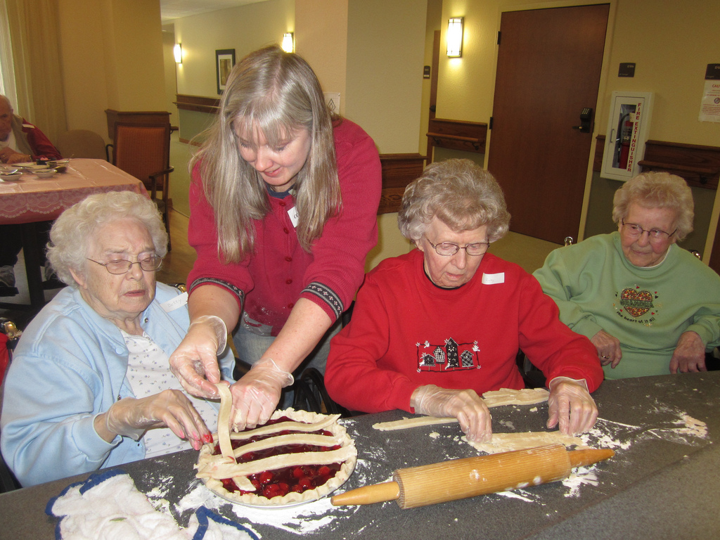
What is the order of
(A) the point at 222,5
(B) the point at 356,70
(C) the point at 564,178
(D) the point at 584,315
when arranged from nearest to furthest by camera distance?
1. (D) the point at 584,315
2. (B) the point at 356,70
3. (C) the point at 564,178
4. (A) the point at 222,5

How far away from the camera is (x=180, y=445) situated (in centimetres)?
141

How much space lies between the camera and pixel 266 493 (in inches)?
38.0

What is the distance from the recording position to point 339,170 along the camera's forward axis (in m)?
1.50

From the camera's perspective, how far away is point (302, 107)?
1.29 meters

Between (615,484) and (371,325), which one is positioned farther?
(371,325)

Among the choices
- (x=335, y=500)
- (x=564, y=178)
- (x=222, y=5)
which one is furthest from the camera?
(x=222, y=5)

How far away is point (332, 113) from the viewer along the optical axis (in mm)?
1553

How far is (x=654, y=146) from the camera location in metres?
4.40

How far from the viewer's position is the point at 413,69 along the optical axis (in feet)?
10.9

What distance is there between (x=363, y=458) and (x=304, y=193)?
2.38ft

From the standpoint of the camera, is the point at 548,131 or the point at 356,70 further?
the point at 548,131

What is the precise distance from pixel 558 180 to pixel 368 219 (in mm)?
4478

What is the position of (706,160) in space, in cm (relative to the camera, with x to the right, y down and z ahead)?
(273, -86, 405)

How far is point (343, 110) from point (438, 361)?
208 centimetres

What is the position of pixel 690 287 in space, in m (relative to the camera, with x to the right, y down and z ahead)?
(1.25, 0.07, 1.95)

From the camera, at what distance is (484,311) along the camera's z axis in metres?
1.59

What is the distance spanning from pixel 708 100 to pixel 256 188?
4.06 meters

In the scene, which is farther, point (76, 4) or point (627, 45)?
point (76, 4)

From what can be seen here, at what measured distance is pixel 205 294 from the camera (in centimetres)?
142

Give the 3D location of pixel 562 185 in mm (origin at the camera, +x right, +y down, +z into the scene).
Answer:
(2112, -875, 5363)

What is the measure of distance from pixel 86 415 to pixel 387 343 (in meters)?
0.81

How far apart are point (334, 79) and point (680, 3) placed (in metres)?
2.95
